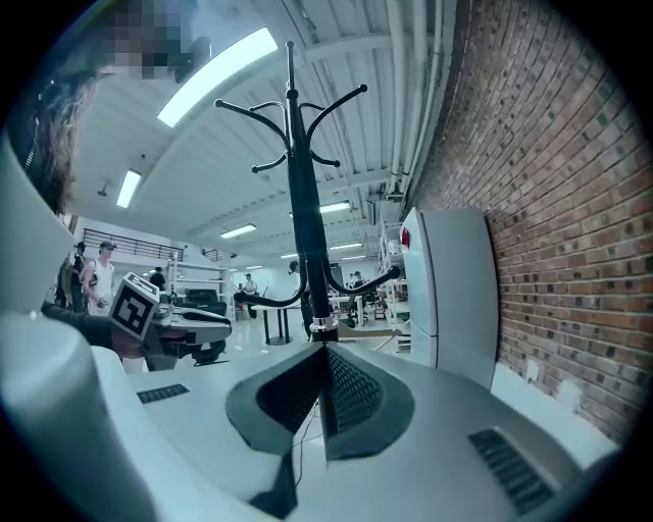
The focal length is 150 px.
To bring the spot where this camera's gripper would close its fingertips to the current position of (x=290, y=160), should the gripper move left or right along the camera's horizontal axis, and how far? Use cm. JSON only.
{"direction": "left", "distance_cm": 7.2}

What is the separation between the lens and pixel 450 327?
30.43 inches

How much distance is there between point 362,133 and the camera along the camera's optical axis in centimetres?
163.2

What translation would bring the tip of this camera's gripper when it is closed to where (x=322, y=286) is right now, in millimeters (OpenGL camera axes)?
(-1, 11, -164)

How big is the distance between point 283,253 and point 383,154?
319.6 cm

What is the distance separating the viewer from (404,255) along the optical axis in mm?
1317

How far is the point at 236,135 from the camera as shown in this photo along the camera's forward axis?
139.8 cm

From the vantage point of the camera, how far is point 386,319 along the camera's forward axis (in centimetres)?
385.3

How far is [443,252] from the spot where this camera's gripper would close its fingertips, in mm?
1058

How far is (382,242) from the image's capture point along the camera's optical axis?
3.009 meters

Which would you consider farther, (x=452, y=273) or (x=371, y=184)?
(x=371, y=184)

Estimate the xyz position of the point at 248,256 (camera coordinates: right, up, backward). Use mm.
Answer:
(-2100, 185, -3829)

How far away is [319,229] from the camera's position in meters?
0.277

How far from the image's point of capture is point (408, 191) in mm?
2516

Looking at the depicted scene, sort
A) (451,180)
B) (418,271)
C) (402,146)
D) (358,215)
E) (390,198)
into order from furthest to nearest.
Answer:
1. (358,215)
2. (390,198)
3. (402,146)
4. (451,180)
5. (418,271)

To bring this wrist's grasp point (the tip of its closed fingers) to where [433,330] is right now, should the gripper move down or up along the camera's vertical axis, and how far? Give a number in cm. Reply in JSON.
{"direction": "down", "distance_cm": 36.8}

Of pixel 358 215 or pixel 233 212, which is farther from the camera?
pixel 358 215

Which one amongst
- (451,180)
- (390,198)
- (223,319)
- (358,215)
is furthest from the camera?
(358,215)

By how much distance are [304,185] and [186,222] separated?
4496 millimetres

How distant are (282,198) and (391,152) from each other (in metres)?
2.073

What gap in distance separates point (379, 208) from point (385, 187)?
47.2 centimetres

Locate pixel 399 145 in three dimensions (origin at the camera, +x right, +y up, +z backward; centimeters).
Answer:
(81.2, 133.4, -139.2)

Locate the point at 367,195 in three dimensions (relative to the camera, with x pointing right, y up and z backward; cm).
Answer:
(87.7, 148.1, -312.3)

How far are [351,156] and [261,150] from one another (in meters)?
1.310

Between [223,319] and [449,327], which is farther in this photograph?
[449,327]

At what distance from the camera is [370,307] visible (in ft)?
14.734

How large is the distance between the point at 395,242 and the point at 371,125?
168.0cm
